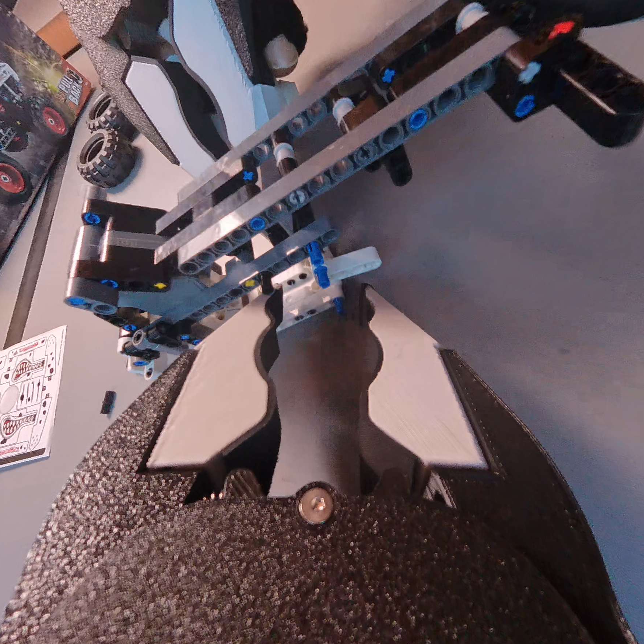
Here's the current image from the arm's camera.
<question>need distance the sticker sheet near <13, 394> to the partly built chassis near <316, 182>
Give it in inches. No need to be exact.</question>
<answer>13</answer>
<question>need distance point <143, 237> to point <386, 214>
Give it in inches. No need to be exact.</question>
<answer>5</answer>
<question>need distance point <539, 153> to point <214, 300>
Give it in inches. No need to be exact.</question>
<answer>7</answer>
